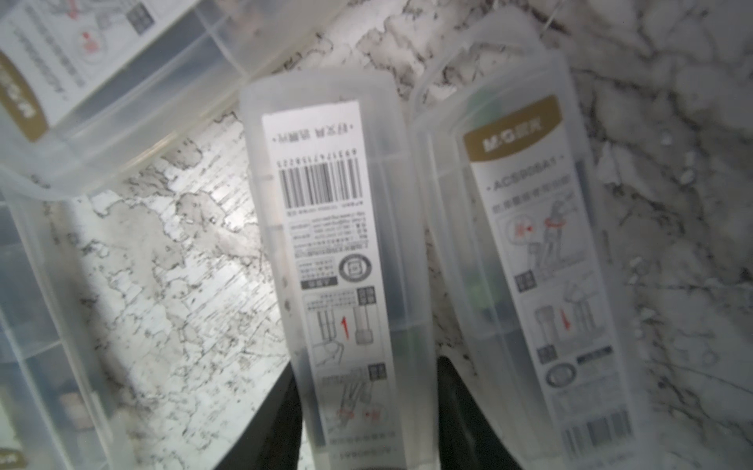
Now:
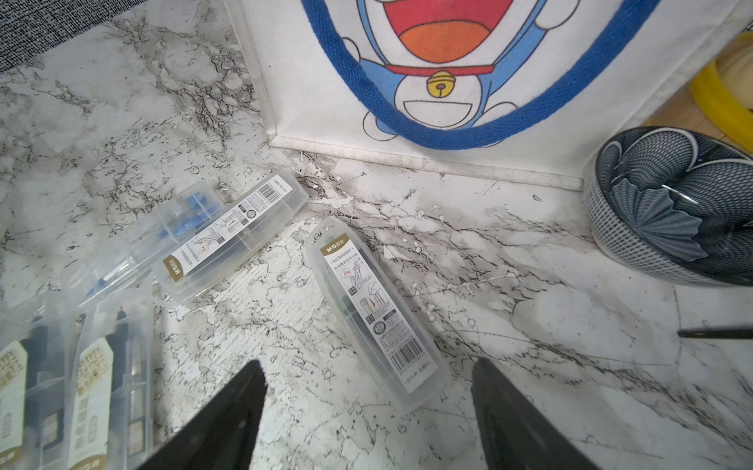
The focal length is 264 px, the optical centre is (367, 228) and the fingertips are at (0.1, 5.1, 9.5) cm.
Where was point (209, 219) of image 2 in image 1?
out of view
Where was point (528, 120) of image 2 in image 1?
out of view
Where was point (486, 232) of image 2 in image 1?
out of view
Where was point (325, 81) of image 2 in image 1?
out of view
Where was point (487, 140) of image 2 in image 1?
out of view
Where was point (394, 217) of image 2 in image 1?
[673, 55]
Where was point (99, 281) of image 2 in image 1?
out of view
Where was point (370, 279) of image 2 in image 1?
[579, 263]
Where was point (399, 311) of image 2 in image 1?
[616, 351]
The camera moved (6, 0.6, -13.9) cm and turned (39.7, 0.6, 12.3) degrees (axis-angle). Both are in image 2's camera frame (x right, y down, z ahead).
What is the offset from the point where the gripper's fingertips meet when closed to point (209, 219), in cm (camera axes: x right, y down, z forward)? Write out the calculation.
Same point in image 1: out of view, so can't triangulate
Depth ≈ 22.5 cm
Right of the camera = (x - centre x) * depth / focal length = (209 - 367) * 22.5 / 264 = -13.5 cm
Down from the camera = (y - centre y) * depth / focal length = (219 - 228) * 22.5 / 264 = -0.8 cm
From the fingertips = (right, down, depth) - fingertips = (-13.5, -0.8, 22.5) - (0.1, 5.1, 9.5) = (-13.6, -5.9, 13.0) cm
Between the fingers? no
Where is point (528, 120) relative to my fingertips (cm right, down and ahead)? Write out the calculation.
Same point in image 1: out of view, so can't triangulate
Depth ≈ 15.8 cm
Right of the camera ≈ 9.7 cm
Down from the camera ≈ -6.0 cm
From the fingertips = (right, down, depth) - fingertips = (9.7, -6.0, 15.8) - (0.1, 5.1, 9.5) = (9.6, -11.1, 6.3) cm
Between the fingers? no
